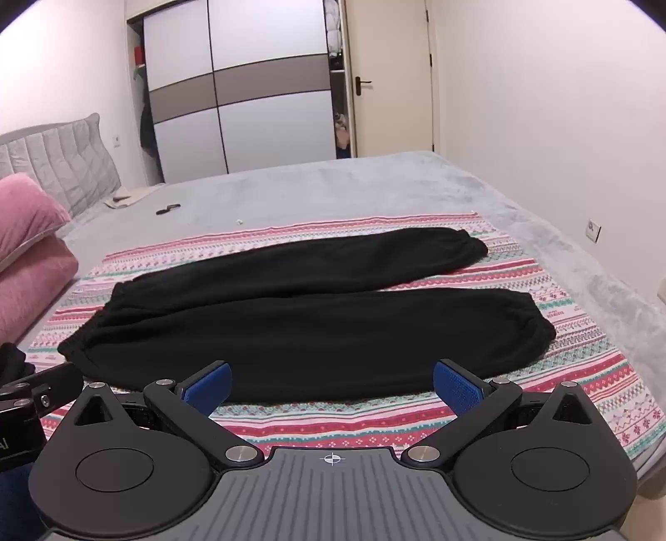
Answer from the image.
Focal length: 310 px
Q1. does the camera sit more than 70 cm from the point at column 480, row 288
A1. No.

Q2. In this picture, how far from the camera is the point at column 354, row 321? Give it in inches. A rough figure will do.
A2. About 16 in.

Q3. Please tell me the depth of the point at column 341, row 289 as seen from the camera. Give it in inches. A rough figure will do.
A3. About 19 in.

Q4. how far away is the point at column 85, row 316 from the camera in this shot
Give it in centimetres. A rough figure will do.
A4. About 50 cm.

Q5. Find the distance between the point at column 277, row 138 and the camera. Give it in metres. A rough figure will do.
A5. About 1.89 m.

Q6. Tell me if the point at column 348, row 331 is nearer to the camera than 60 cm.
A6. Yes.

